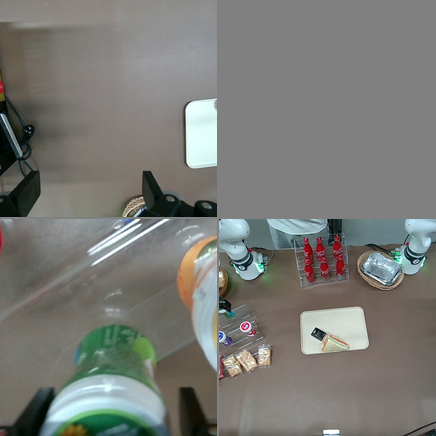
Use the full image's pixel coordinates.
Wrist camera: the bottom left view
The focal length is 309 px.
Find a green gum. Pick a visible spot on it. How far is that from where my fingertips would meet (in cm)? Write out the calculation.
Where the fingertips would meet: pixel (118, 397), depth ≈ 15.5 cm
Green gum: pixel (104, 430), depth ≈ 11.5 cm
Ahead = object depth - fingertip depth = 11.5 - 15.5 = -4.0 cm
Right of the fingertips ≈ -0.3 cm
Down from the fingertips ≈ -0.1 cm
Straight-line distance = √(ahead² + right² + down²) = √((-4.0)² + (-0.3)² + (-0.1)²) = 4.0 cm
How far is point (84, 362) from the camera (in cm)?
14.8
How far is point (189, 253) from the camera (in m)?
0.17
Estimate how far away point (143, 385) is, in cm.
12.5
